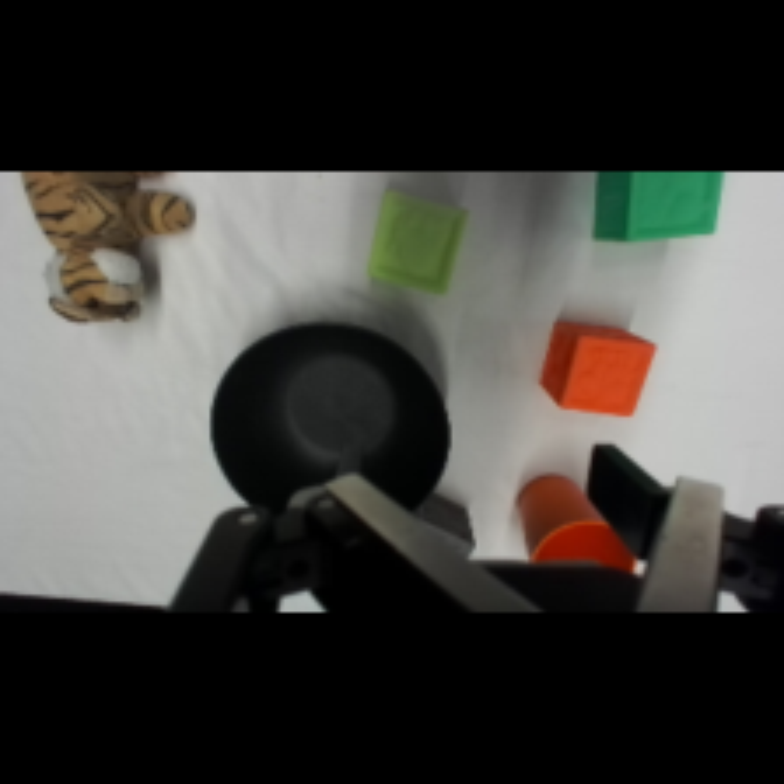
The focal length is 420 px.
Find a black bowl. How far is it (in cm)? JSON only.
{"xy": [302, 407], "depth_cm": 36.8}
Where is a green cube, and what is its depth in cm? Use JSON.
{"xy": [631, 204], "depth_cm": 26.3}
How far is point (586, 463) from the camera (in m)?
0.383
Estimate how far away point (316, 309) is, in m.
0.341
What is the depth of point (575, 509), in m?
0.326
